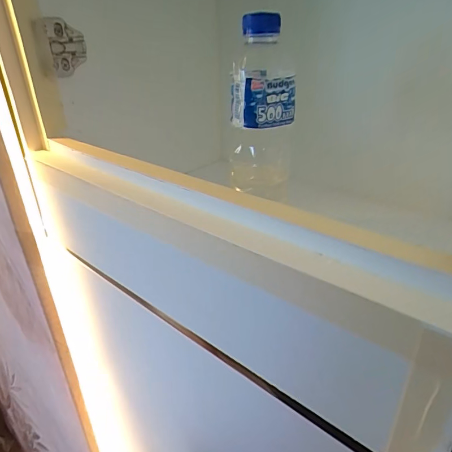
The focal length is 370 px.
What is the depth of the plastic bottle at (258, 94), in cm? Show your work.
Edge pixels: (264, 11), (262, 196)
Actual size ≈ 17.0 cm
Size in pixels = sqrt((264 - 262)^2 + (196 - 11)^2) = 185 px
Distance from the camera = focal length * actual size / size in pixels = 370 * 17.0 / 185 = 34.0 cm
